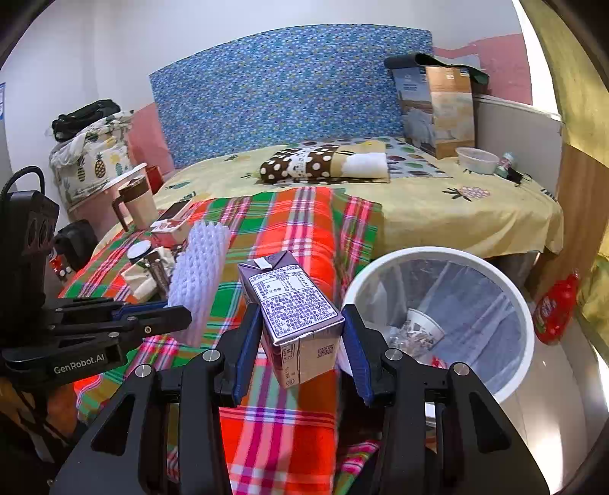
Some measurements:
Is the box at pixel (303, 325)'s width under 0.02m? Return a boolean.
False
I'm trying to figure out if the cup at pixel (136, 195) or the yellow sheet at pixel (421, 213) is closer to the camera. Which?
The cup.
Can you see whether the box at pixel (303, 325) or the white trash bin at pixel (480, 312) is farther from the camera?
The white trash bin.
